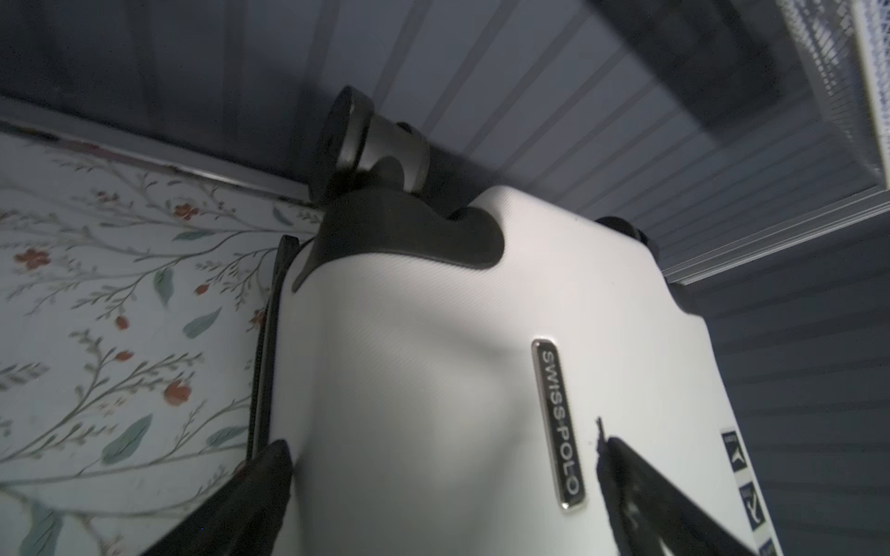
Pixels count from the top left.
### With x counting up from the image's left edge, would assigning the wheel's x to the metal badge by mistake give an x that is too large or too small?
Too small.

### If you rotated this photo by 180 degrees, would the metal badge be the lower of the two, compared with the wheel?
No.

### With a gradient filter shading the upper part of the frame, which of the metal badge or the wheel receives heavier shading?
The wheel.

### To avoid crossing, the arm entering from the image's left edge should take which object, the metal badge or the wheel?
The wheel.

